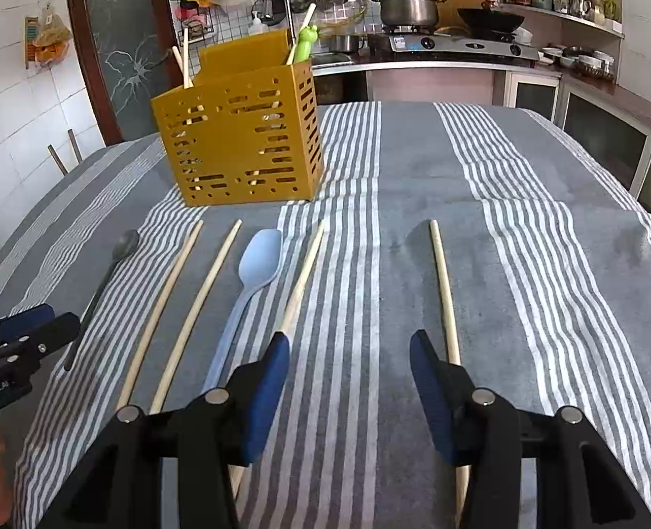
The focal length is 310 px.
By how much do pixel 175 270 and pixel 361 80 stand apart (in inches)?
39.04

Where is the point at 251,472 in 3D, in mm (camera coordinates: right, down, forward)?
(-39, 106, 130)

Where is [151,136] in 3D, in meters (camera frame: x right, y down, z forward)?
(-0.386, -0.276, 0.567)

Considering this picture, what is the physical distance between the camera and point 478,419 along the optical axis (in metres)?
0.066

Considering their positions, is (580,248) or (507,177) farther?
(507,177)

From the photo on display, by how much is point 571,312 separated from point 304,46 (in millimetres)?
321

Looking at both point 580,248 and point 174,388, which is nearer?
point 174,388

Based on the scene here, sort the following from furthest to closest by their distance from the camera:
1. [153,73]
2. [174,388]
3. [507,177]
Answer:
[153,73] > [507,177] > [174,388]

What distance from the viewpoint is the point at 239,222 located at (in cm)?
27.9

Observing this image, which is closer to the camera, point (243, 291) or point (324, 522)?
point (324, 522)

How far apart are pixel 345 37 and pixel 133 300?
1.447 metres

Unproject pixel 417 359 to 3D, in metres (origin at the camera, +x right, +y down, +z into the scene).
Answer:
(0.034, 0.035, 0.108)

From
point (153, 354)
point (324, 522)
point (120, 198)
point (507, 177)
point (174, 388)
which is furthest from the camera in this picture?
point (120, 198)

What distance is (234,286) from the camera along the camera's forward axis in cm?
22.6

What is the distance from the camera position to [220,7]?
1.059m

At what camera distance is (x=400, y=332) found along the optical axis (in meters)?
0.179

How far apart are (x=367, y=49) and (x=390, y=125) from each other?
1.082m

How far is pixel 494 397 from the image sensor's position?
0.070 meters

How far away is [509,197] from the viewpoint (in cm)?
25.1

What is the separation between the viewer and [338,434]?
141mm

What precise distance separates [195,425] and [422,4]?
1.361 m

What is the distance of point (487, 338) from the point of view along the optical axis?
0.532ft

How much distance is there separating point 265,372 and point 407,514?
97 millimetres
